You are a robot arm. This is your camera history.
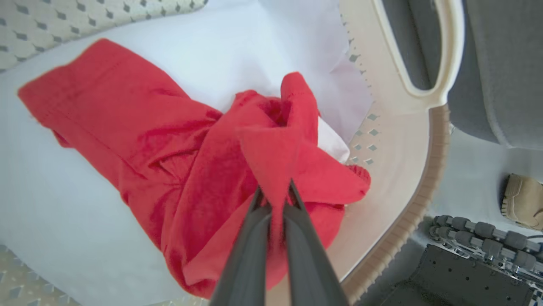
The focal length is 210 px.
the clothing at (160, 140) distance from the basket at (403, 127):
179 mm.
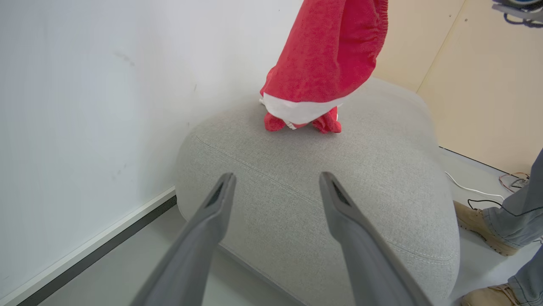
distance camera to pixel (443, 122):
1244 mm.
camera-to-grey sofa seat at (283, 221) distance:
342 mm.
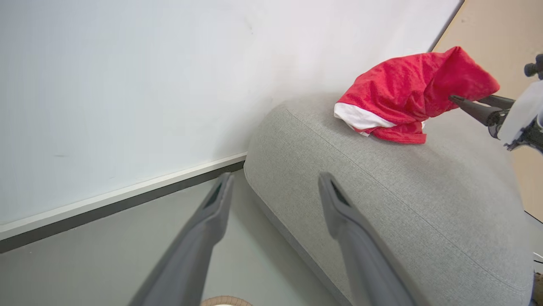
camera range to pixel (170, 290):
54 mm.
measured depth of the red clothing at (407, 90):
354 mm.
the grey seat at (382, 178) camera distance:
342 mm.
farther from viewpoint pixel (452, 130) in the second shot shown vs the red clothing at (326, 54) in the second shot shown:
Pixel (452, 130) in the second shot shown.
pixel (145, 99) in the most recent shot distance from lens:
384 mm.
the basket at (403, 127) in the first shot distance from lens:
149 mm.
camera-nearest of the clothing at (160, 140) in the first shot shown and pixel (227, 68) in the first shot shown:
The clothing at (160, 140) in the first shot shown.
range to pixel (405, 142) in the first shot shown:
147 mm.
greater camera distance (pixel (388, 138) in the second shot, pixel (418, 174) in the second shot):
Pixel (388, 138) in the second shot.
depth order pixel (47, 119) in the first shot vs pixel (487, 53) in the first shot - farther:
Pixel (487, 53) in the first shot.
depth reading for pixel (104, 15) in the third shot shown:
274 mm.
